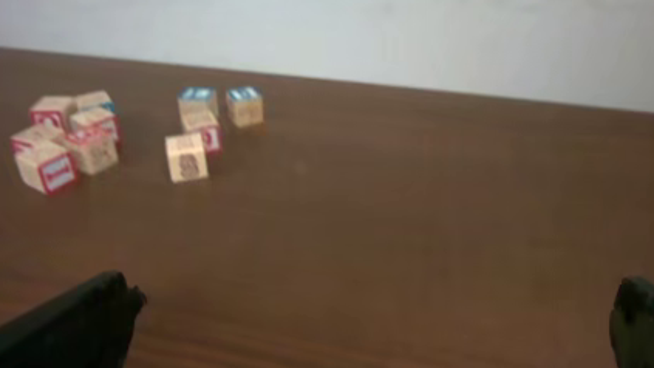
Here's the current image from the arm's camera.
Is the tan block near (183, 146)'s width under 1cm?
no
Checking: how far is the tan block near (183, 146) from my camera right now, in cm?
about 43.5cm
